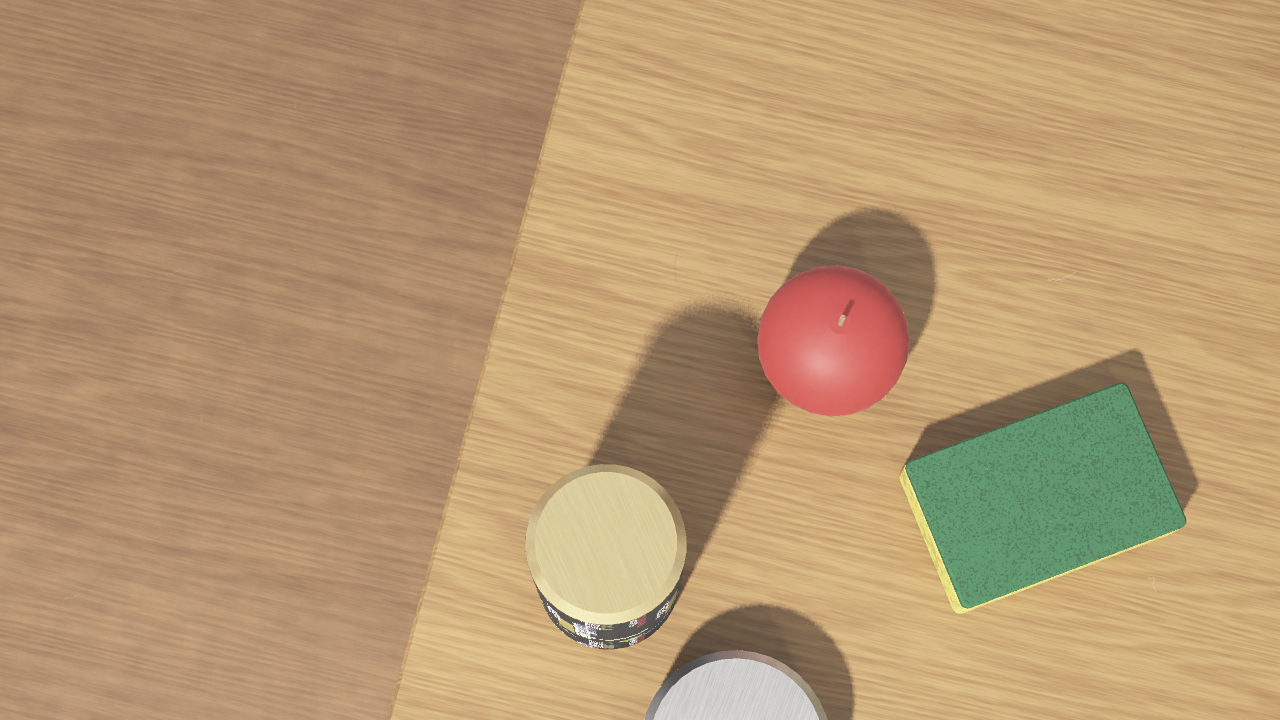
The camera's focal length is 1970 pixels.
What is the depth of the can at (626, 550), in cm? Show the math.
True size ≈ 6.4 cm
Opposite edges: (534, 581), (684, 531)
Size in pixels = √((684 - 534)² + (581 - 531)²) = 158 px
Distance from the camera = focal length · true size / size in pixels = 1970 · 6.4 / 158 = 79.8 cm
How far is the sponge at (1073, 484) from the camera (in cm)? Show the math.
True size ≈ 11.4 cm
Opposite edges: (925, 541), (1157, 453)
Size in pixels = √((1157 - 925)² + (541 - 453)²) = 248 px
Distance from the camera = focal length · true size / size in pixels = 1970 · 11.4 / 248 = 90.6 cm
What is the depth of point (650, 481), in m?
0.809
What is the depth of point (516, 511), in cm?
92.7
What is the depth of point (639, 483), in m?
0.807
